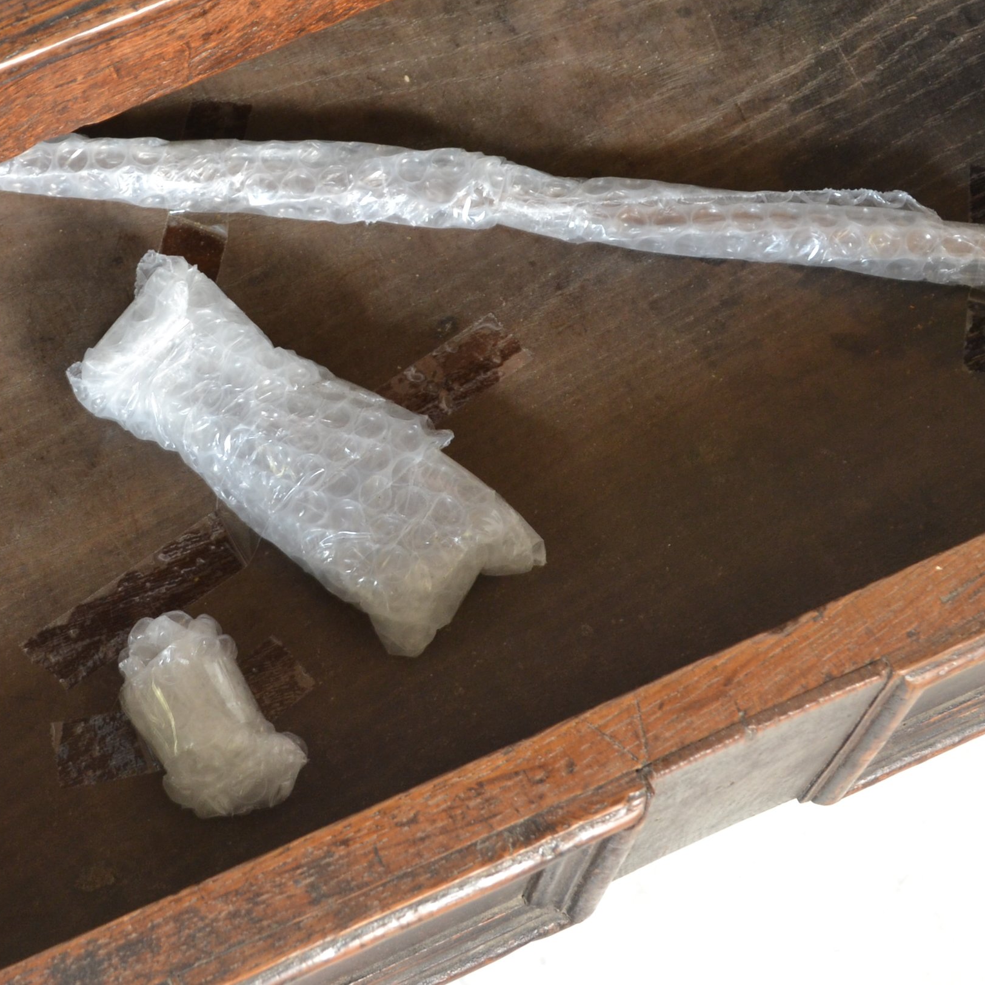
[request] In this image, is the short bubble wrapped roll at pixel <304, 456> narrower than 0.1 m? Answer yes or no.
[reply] yes
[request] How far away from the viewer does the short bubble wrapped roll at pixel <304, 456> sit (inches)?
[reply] roughly 37.3 in
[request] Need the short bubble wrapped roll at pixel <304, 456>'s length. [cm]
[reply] roughly 18.0 cm
